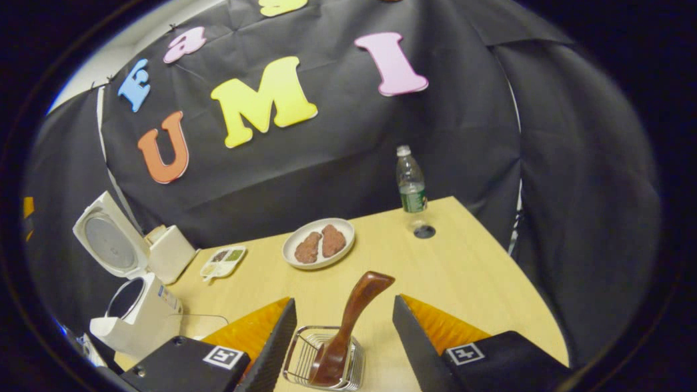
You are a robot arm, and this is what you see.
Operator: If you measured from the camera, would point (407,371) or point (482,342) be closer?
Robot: point (482,342)
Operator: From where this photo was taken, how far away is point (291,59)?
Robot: 59.3 cm
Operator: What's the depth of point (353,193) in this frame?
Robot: 72.5 cm
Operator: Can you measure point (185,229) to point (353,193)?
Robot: 77.9 cm
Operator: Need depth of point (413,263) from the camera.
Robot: 39.5 cm
